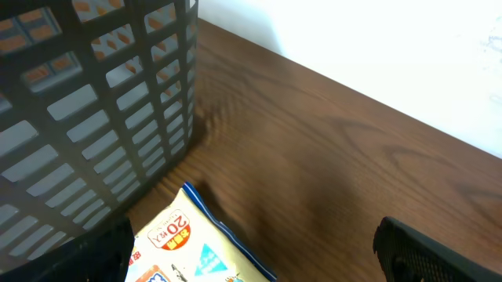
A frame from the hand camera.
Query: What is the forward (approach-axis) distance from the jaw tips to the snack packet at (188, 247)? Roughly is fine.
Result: 10 centimetres
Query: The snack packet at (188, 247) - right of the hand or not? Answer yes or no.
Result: no
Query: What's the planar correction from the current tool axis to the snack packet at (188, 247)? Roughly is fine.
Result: left by 6 centimetres, down by 12 centimetres
